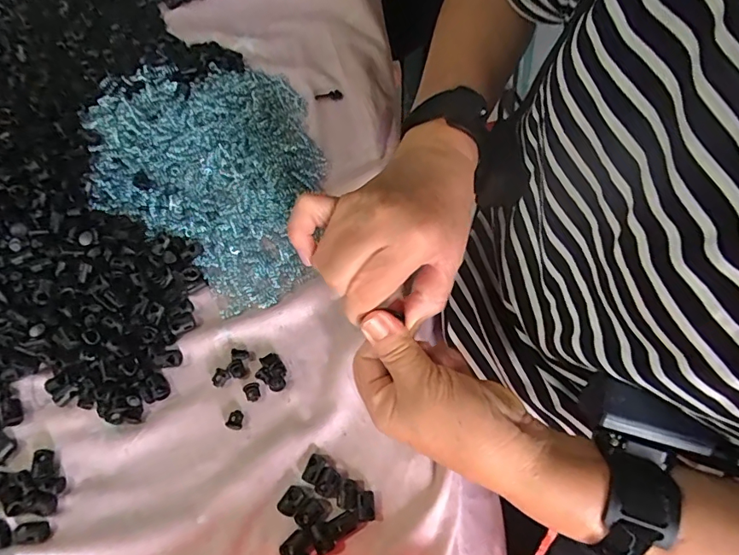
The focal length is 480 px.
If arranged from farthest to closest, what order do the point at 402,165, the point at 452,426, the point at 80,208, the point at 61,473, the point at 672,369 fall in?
the point at 80,208
the point at 61,473
the point at 402,165
the point at 452,426
the point at 672,369

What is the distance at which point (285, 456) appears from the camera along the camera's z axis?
357 millimetres

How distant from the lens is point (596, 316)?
0.290m

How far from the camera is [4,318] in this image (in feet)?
1.232

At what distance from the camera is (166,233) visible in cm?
42.2

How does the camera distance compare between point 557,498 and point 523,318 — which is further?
point 523,318

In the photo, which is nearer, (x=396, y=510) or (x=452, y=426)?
(x=452, y=426)

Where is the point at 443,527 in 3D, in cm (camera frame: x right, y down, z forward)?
(5.3, 17.8, 34.0)

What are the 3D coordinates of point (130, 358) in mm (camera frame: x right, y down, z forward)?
(-190, 64, 378)

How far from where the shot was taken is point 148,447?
0.363 meters

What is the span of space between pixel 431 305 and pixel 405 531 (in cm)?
16.3

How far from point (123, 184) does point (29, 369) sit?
175 millimetres

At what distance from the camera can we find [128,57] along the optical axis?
0.518 m

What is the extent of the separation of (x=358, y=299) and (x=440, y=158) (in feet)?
0.358

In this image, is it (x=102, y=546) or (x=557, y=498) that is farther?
(x=102, y=546)

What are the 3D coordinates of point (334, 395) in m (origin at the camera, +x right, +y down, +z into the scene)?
(-0.027, 0.093, 0.374)

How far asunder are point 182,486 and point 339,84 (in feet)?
1.364

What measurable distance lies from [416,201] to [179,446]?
257 mm

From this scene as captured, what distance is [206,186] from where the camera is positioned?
0.457 m

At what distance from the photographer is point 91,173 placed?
1.405ft

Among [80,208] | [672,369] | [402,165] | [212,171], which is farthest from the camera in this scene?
[212,171]

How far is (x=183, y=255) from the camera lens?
417 millimetres

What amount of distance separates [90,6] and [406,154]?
0.469 metres
